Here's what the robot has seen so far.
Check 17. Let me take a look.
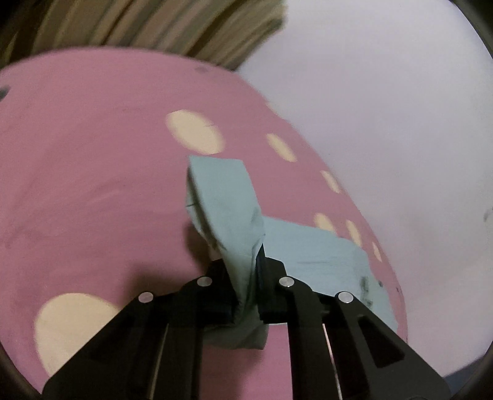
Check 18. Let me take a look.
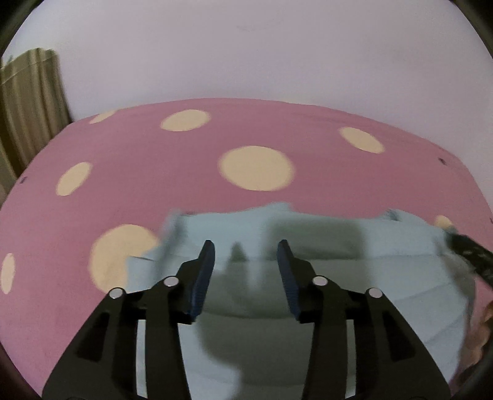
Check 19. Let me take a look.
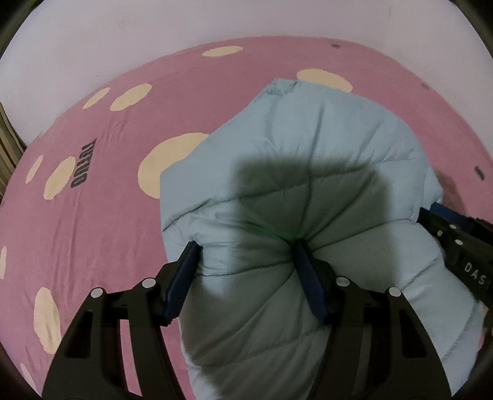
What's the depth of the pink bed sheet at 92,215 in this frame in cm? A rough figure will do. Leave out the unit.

17

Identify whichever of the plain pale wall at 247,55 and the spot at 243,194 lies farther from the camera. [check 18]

plain pale wall at 247,55

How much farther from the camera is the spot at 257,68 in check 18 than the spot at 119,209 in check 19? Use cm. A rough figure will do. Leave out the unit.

22

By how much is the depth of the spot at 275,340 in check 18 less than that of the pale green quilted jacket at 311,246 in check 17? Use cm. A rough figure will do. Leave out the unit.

18

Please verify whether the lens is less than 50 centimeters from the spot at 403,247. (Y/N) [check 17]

N

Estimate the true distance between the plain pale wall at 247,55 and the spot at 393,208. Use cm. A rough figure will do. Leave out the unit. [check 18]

45

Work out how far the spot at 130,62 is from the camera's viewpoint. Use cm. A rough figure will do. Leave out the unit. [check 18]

37

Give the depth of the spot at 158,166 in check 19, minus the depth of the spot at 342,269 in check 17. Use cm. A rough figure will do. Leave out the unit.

-14

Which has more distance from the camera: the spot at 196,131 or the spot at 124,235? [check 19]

spot at 196,131

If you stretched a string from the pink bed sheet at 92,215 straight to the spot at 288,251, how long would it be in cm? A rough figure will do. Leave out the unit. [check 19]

22

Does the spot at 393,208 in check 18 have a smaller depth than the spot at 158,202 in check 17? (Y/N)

N

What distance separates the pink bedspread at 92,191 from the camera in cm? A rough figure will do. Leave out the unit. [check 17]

13

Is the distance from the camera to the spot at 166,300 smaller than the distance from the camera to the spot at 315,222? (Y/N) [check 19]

Y

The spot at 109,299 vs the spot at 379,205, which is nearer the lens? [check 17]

spot at 109,299

